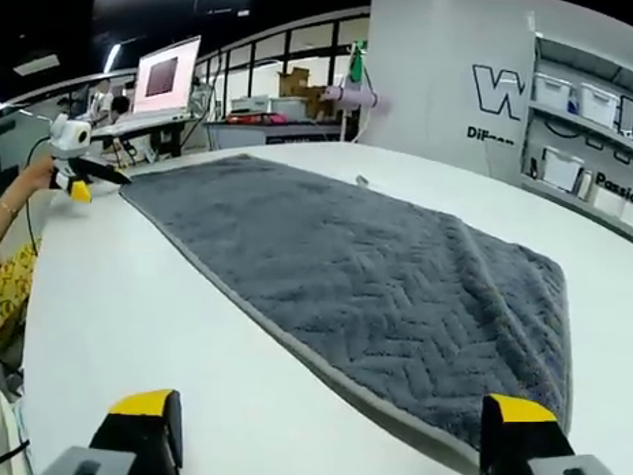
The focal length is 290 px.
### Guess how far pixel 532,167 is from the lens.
Approximately 163 centimeters

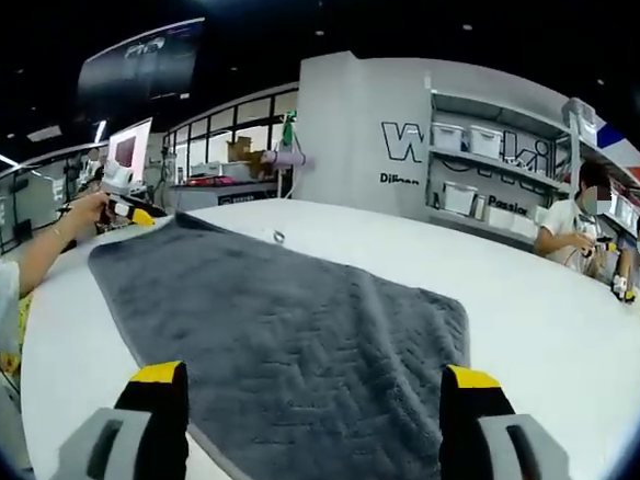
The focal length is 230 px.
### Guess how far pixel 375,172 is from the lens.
Approximately 257 centimeters

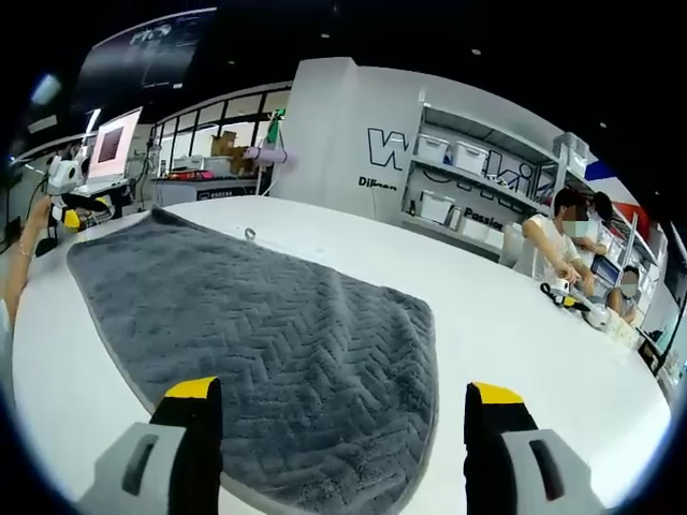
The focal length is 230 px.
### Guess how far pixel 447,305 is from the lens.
Approximately 36 centimeters

